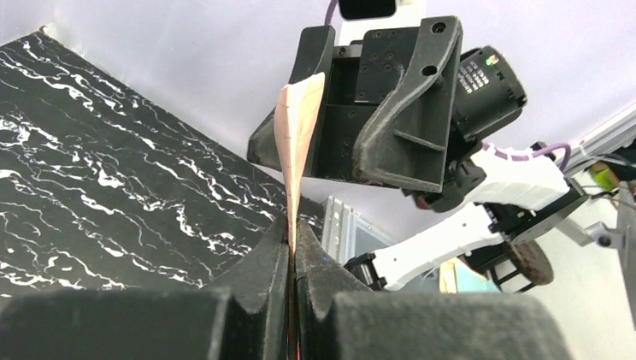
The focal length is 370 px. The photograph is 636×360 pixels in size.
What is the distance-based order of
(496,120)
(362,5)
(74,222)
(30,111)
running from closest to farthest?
(362,5) → (496,120) → (74,222) → (30,111)

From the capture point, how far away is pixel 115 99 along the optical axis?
0.702 meters

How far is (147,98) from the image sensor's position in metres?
0.757

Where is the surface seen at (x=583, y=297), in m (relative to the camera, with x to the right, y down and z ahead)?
(1.490, 0.659, 2.147)

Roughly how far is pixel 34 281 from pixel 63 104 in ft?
1.089

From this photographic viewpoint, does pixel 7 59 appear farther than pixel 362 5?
Yes

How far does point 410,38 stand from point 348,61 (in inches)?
1.71

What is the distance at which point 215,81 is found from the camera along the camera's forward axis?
75.9cm

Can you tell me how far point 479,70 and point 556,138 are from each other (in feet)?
1.950

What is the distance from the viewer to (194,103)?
794 mm

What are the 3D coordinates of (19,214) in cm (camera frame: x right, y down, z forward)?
(-40.4, 4.6, 47.2)

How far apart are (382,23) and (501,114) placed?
114 mm

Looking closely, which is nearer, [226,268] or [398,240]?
[226,268]

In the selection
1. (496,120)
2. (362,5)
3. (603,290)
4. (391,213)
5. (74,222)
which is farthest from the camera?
(603,290)

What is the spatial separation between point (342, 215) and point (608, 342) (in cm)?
188.3

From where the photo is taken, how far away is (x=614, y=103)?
0.704m

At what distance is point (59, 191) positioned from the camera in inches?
20.69

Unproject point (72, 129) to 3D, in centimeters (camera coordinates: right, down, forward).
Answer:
(-41.9, -8.6, 60.2)

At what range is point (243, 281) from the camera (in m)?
0.082

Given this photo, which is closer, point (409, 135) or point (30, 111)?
point (409, 135)

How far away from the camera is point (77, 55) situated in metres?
0.710

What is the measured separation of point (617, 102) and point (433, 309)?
0.873 m

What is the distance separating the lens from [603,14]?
61.5cm
